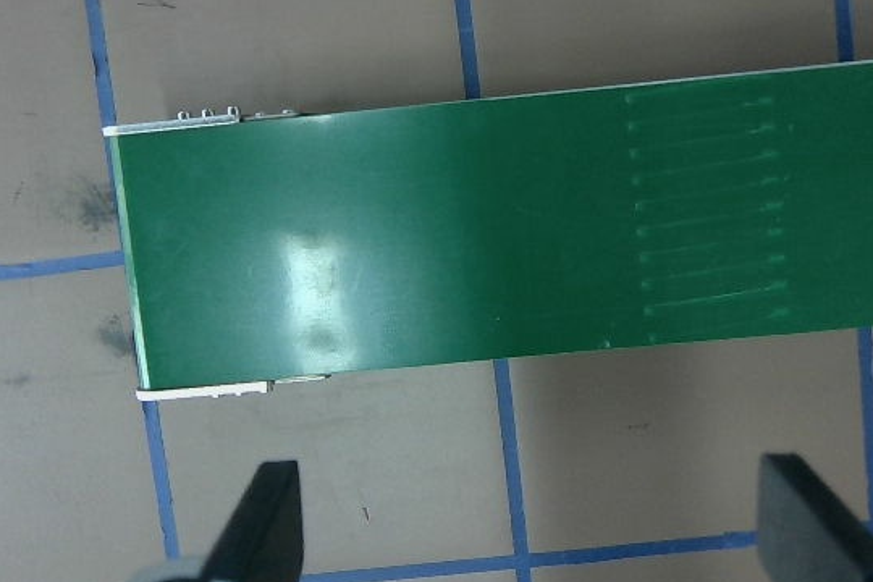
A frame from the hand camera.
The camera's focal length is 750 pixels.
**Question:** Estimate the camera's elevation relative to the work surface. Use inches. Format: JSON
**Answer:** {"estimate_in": 19.5}

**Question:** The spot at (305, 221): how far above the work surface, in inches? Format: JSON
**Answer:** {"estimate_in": 2.5}

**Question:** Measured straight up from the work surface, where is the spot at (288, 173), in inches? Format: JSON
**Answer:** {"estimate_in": 2.6}

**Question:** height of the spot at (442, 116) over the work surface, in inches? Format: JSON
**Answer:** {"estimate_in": 2.5}

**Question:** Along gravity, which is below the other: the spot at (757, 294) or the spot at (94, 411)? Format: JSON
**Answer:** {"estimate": "spot at (94, 411)"}

